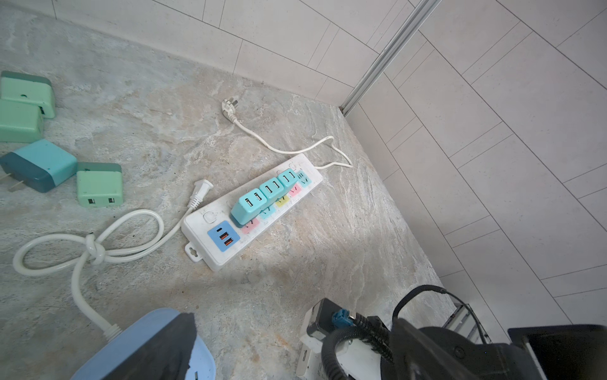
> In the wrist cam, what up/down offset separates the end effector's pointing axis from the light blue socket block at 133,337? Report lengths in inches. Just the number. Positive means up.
-3.9
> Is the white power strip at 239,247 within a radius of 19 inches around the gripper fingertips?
yes
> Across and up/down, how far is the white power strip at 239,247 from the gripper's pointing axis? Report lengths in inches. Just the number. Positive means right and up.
(-3.0, -4.0)
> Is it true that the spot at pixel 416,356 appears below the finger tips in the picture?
yes
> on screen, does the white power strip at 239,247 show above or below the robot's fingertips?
above
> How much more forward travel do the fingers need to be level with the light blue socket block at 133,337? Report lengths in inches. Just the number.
2.1
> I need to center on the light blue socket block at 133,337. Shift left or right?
left
